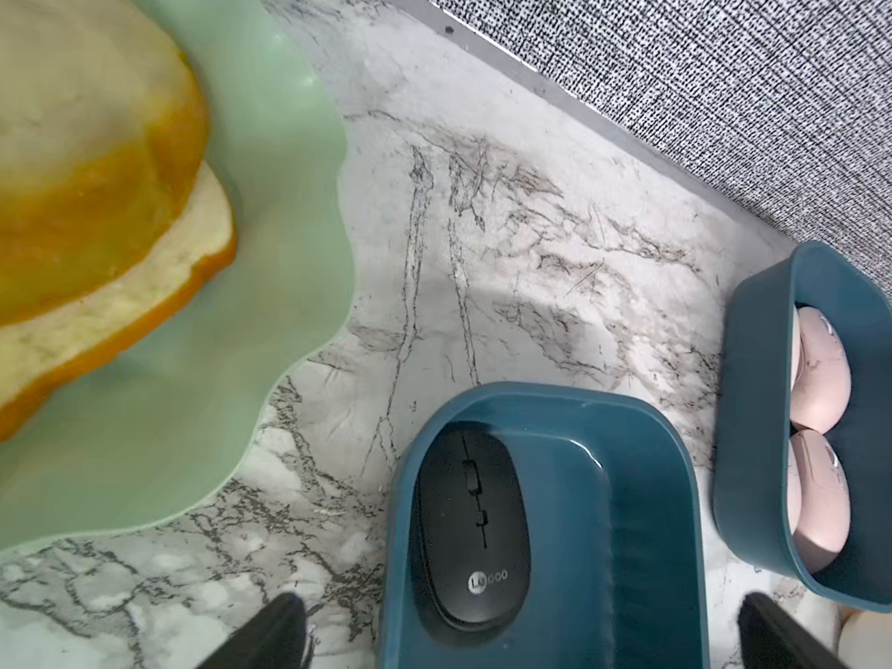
how far forward along the tool axis is the green plate at <271, 292> relative to the finger tips
I need it in millimeters. Return JSON.
=> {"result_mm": 122}
In this wrist-cam shot, is the bread loaf at <20, 185> right of the fingers? Return JSON.
=> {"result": false}
I need to point straight at the green plate at <271, 292>. How much left/right, how much up/down? I need it in millimeters. Return JSON. Use signs: + is left and down.
=> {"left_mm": 102, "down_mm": -22}
I need the approach-axis distance from the fingertips to the bread loaf at <20, 185>. I need it in millimeters. Return JSON.
=> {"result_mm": 66}
